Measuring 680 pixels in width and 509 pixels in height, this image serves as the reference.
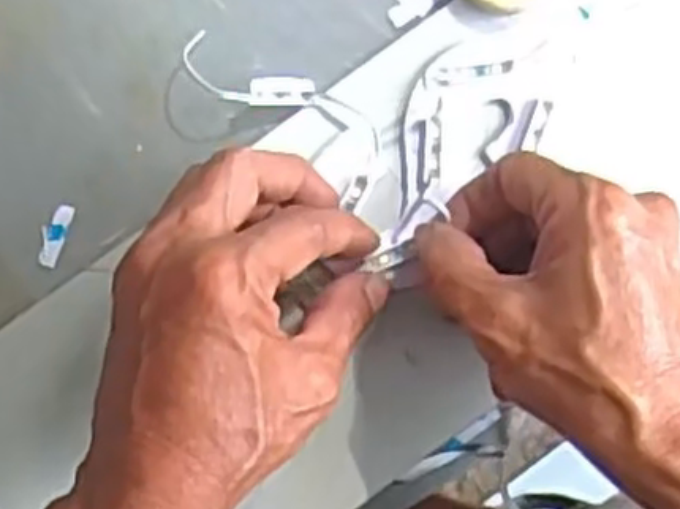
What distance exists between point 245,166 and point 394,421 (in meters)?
0.124

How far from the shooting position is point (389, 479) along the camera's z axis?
440mm

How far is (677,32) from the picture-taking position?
43.9 cm

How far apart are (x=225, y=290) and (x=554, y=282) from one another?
0.352 ft

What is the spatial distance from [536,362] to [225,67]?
16.9 centimetres

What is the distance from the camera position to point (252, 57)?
0.433 metres

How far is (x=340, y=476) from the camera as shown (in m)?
0.440

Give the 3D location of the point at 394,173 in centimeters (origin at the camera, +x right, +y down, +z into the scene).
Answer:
(2.1, -3.2, 43.4)

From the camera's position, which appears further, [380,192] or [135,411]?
[380,192]

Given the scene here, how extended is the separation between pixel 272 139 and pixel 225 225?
63mm

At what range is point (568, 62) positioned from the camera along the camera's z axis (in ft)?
1.416

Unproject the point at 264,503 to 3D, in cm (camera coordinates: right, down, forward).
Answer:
(-3.0, 9.9, 44.1)

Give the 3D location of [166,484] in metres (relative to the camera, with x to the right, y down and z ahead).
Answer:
(-0.054, 0.072, 0.347)

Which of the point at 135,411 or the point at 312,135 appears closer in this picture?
the point at 135,411

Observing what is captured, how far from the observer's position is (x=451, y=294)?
15.22 inches

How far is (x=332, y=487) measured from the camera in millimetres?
440

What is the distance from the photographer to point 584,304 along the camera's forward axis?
0.358 m

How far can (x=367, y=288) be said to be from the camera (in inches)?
16.34

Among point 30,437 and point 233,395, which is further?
point 30,437

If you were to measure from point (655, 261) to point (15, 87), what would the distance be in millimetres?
250

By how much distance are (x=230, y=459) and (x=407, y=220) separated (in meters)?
0.128
